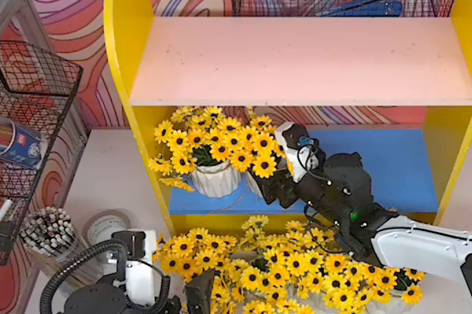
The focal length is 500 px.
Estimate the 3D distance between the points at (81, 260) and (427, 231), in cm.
41.5
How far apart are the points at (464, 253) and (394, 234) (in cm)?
12.3
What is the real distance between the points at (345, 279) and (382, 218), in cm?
13.1
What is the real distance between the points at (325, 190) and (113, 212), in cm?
52.1
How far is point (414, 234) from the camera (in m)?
0.669
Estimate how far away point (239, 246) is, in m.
0.871
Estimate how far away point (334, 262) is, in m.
0.829
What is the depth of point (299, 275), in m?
0.817
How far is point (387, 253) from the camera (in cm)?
69.6
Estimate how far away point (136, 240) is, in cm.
56.6
